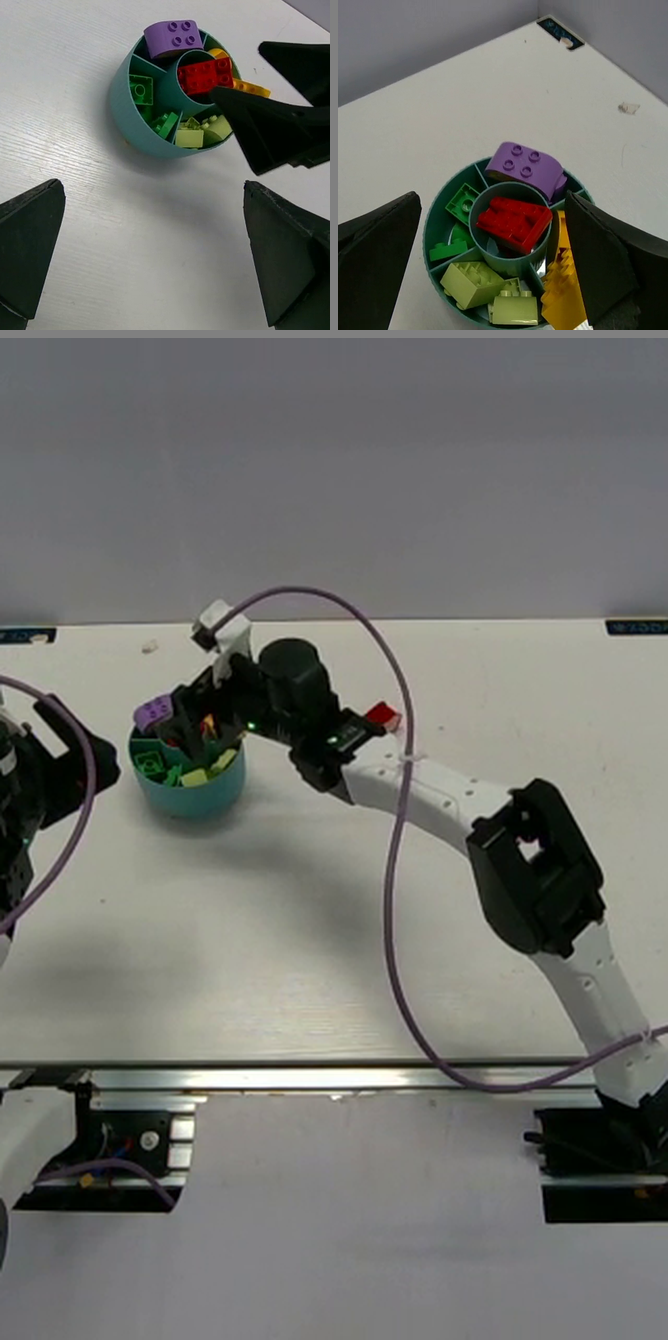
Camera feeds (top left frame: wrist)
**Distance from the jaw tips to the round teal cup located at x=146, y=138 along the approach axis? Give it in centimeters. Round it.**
15 cm

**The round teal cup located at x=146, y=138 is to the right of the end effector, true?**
no

